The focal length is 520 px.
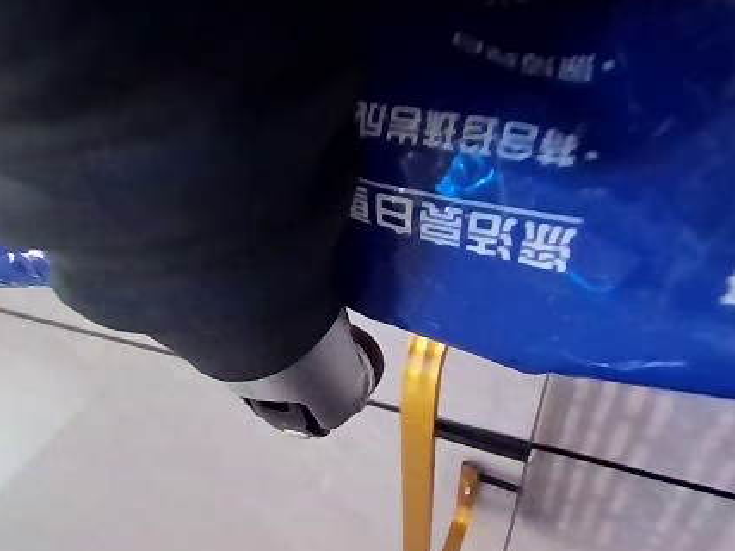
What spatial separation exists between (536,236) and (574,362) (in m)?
0.02

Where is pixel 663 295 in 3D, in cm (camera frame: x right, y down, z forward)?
(3.8, 0.3, 6.9)

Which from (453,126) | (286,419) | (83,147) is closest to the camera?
(83,147)

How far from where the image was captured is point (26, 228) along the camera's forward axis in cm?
6.2

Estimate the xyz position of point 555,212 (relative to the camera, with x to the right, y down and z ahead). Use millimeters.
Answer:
(26, -9, 75)

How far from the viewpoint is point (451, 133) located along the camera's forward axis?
7.5cm

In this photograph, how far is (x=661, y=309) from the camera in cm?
7.0

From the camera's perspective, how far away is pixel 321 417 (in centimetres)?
10.2

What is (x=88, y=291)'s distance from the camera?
70mm

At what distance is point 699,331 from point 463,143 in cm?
3.9

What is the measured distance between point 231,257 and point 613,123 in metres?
0.05

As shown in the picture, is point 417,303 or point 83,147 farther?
point 417,303

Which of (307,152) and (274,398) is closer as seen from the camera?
(307,152)

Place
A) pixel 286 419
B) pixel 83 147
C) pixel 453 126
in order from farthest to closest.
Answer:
1. pixel 286 419
2. pixel 453 126
3. pixel 83 147

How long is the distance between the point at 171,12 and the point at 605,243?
0.190ft

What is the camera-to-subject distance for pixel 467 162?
0.252 ft

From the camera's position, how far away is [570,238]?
0.07 metres

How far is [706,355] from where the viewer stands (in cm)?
6.9

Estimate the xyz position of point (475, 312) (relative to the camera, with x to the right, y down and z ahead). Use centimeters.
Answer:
(1.7, 0.6, 8.3)

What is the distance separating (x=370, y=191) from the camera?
80 millimetres

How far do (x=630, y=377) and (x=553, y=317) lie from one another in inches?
0.55

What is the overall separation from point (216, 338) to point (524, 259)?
0.05 meters

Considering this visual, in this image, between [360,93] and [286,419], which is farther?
[286,419]
